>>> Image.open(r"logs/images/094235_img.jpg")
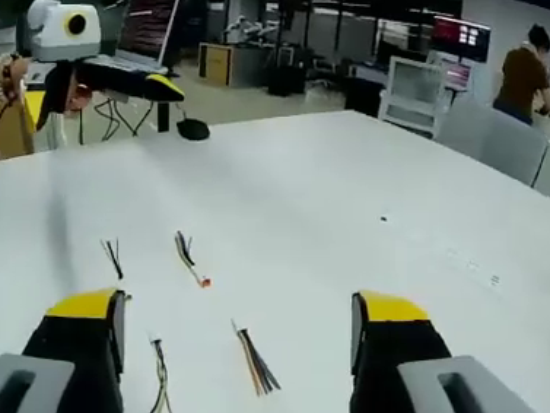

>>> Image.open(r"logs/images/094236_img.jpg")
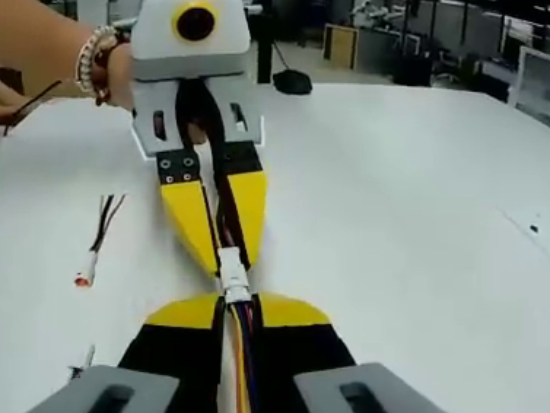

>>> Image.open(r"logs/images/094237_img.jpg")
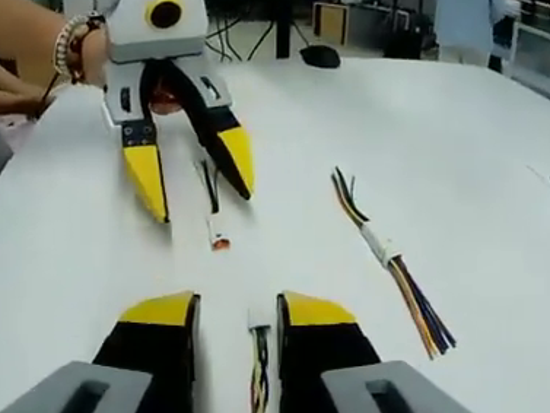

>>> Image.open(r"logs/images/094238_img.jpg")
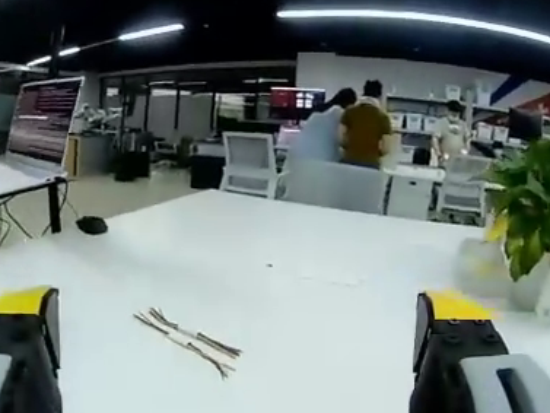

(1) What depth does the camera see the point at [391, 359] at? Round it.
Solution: 15 inches.
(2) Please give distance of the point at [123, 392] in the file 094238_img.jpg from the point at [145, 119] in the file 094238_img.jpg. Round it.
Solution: 225 inches.
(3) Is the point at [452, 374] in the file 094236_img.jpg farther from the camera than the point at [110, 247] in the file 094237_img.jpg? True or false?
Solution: False.
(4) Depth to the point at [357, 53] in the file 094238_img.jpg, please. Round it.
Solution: 201 inches.
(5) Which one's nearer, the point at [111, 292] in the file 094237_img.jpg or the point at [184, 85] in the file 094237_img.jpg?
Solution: The point at [111, 292] in the file 094237_img.jpg.
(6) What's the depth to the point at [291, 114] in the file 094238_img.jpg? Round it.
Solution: 135 inches.
